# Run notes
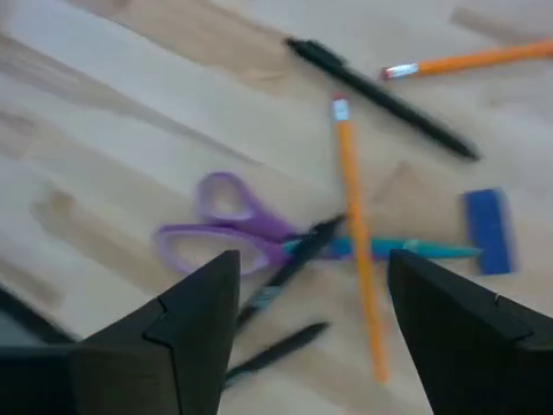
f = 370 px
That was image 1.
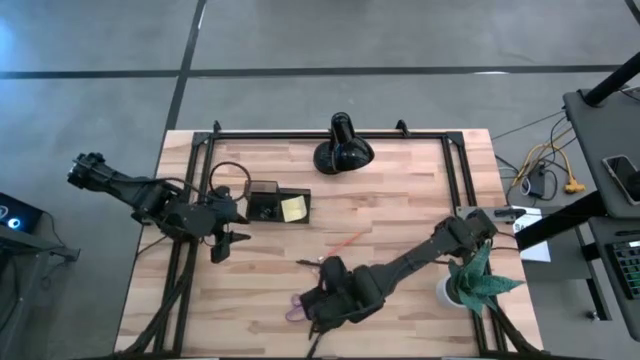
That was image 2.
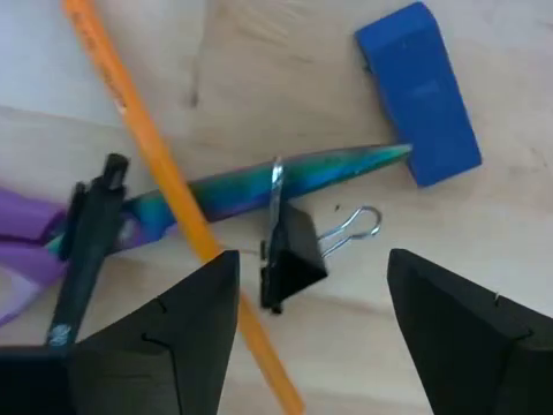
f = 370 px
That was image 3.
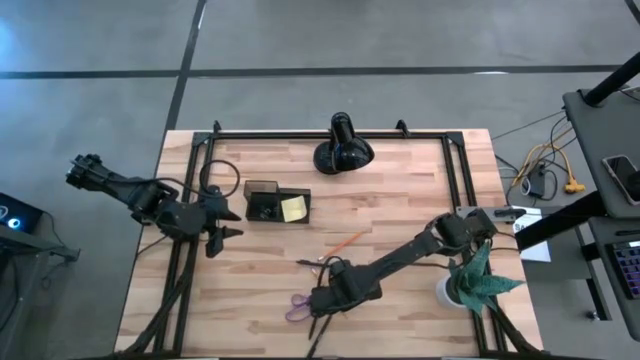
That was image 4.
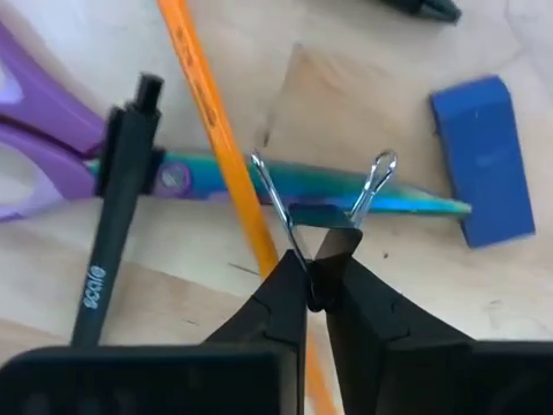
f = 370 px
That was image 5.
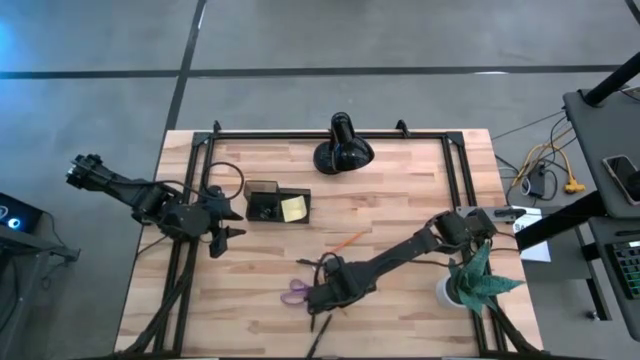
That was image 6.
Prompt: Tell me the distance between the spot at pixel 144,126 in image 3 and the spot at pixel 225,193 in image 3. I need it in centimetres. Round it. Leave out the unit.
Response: 3

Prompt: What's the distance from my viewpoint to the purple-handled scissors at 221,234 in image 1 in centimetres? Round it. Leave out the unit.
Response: 27

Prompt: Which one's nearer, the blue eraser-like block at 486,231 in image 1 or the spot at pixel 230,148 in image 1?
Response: blue eraser-like block at 486,231 in image 1

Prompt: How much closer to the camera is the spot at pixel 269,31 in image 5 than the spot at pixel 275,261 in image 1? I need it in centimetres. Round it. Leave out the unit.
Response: 14

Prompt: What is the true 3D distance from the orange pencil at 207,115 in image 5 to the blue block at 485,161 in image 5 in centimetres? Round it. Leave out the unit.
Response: 8

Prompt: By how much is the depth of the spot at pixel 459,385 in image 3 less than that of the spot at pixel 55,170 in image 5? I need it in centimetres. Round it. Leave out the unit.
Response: 5

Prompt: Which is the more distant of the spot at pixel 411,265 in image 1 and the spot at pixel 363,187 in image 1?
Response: spot at pixel 363,187 in image 1

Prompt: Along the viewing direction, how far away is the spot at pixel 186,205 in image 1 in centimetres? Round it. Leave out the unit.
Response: 27

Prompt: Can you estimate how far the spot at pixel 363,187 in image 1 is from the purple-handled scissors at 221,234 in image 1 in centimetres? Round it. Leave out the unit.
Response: 10

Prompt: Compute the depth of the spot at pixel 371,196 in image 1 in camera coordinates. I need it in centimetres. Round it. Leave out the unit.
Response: 24

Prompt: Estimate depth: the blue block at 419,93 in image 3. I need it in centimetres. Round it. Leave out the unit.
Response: 10

